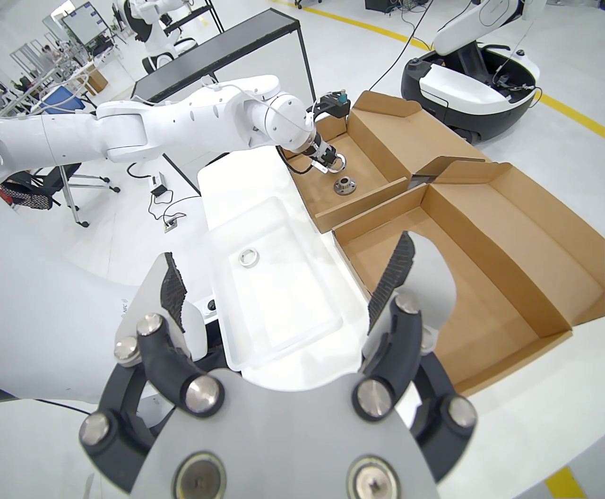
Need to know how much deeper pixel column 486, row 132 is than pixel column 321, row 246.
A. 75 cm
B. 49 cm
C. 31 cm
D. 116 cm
A. 75 cm
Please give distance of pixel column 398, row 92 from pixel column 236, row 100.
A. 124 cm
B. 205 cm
B. 205 cm
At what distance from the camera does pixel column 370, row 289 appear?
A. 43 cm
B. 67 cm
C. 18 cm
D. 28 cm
A. 43 cm
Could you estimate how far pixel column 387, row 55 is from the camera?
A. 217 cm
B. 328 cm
A. 217 cm
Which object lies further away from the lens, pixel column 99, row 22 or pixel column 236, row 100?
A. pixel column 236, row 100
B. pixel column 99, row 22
B. pixel column 99, row 22
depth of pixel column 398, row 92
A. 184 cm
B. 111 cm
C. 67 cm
A. 184 cm
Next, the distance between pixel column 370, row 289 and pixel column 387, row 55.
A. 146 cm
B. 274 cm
B. 274 cm
